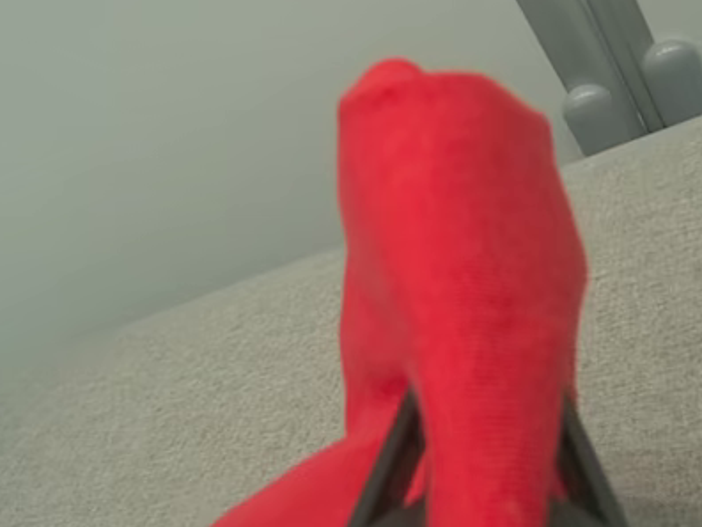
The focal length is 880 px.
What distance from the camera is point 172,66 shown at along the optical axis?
64.6 centimetres

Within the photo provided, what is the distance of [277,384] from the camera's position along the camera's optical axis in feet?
1.07

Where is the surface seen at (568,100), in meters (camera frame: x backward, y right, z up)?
(-0.594, 0.151, 0.112)

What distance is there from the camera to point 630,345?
0.24m

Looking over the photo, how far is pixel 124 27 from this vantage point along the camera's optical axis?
2.071 ft

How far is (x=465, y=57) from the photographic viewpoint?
1.956ft

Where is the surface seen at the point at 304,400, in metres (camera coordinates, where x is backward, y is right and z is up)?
(-0.310, -0.016, -0.049)

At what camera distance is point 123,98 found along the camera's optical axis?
67.4 cm

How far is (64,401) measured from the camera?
0.43m

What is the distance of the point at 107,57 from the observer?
2.140 feet

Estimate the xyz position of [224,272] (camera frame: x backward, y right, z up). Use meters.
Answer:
(-0.779, -0.108, -0.009)

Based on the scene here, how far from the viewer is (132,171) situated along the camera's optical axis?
2.355 ft
